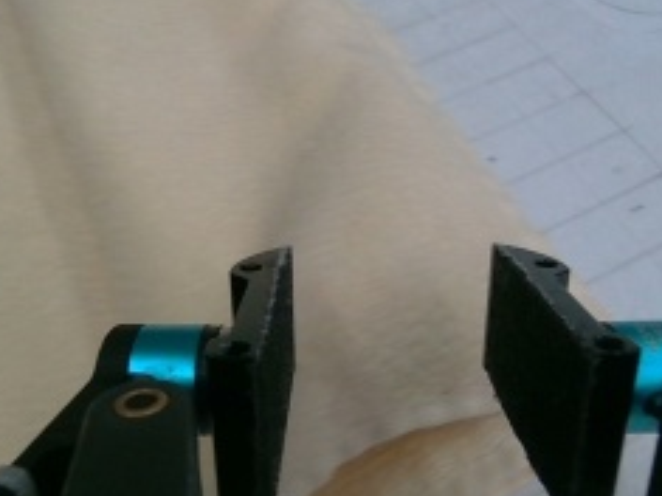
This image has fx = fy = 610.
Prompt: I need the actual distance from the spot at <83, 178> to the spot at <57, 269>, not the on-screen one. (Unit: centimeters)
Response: 3.4 centimeters

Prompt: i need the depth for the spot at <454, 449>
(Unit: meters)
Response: 0.143 meters

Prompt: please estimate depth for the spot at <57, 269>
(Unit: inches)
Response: 7.0 inches

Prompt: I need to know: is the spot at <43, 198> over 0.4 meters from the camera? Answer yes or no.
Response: No

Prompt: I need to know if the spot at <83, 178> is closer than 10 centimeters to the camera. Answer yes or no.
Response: No

